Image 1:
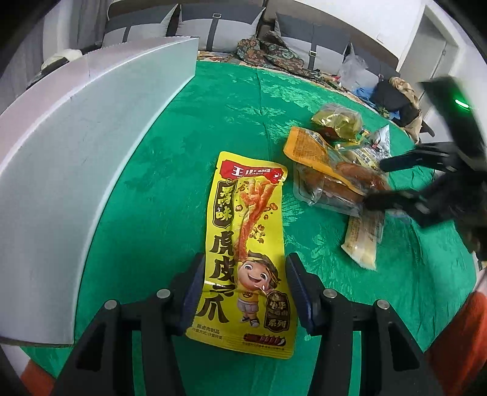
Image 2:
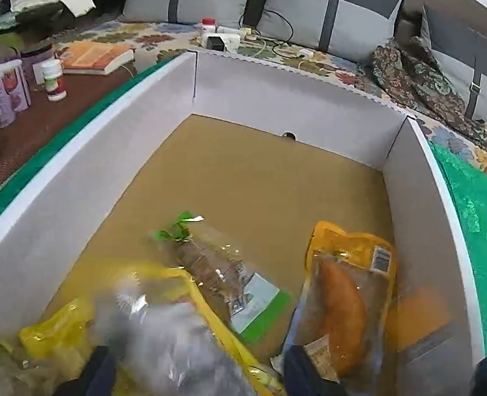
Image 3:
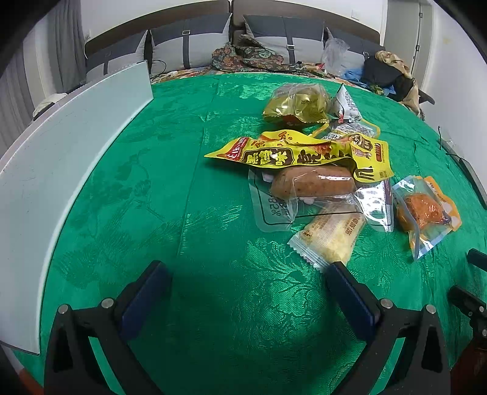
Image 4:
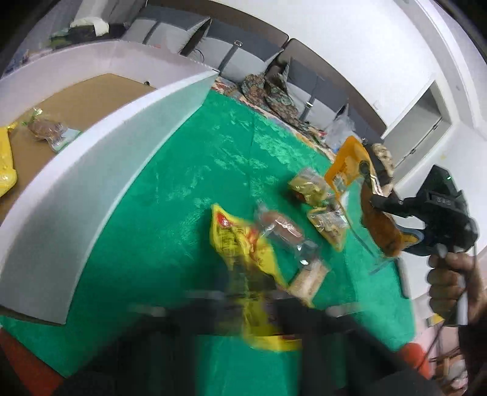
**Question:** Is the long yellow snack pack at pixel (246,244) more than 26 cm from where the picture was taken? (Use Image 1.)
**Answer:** nope

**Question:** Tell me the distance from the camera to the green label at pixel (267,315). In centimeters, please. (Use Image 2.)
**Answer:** About 24.1 cm.

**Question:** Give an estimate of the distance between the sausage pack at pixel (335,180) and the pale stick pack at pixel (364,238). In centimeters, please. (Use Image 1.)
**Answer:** Around 6.5 cm, point to point.

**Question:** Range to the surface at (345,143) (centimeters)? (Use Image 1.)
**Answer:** Estimated at 23.9 cm.

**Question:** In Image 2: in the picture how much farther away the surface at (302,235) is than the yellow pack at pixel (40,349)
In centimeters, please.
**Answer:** Looks like 15.8 cm.

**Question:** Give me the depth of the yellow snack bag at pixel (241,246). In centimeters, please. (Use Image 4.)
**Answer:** It's 19.7 cm away.

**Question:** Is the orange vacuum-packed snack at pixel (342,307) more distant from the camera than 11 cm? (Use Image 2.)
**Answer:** yep

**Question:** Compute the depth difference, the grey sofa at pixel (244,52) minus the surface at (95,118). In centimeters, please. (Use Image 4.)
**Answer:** The grey sofa at pixel (244,52) is farther by 72.4 cm.

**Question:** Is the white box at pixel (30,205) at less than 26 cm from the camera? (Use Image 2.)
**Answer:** yep

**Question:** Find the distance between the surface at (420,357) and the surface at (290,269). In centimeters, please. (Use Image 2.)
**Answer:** About 14.0 cm.

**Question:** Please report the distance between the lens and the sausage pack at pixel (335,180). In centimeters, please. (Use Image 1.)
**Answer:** I'd estimate 16.9 cm.

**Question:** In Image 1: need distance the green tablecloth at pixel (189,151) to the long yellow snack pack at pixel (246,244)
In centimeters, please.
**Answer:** It comes to 11.8 cm.

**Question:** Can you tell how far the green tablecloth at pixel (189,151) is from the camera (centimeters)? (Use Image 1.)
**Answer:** Approximately 18.7 cm.

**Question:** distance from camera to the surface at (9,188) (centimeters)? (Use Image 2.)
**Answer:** Around 29.5 cm.

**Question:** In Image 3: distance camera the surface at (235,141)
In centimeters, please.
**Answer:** I'd estimate 18.4 cm.

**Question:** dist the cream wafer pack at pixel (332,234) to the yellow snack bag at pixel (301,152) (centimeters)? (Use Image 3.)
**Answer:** The distance is about 6.8 cm.

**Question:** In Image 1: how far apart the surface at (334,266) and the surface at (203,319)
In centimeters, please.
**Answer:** It's about 11.3 cm.

